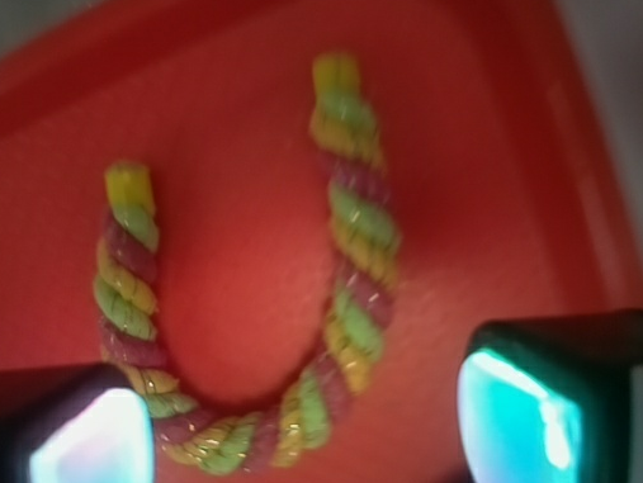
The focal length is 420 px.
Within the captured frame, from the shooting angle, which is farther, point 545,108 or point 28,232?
point 28,232

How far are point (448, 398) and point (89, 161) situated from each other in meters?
0.139

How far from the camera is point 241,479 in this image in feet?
0.463

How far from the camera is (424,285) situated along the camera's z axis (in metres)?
0.129

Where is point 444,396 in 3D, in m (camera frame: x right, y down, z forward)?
(0.039, 0.049, 0.132)

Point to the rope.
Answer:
[355,328]

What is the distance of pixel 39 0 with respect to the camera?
0.130 meters

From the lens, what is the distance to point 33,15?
13.0 cm

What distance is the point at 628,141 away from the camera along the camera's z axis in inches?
4.75

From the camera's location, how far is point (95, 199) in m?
0.133

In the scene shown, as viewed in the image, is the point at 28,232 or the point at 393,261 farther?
the point at 28,232

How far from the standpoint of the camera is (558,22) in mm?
116

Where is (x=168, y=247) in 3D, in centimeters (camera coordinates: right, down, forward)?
(-4.9, 0.2, 13.2)

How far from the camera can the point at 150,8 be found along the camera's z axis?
0.373 ft

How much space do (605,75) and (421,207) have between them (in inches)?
2.61

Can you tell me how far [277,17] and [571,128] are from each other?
0.297 feet
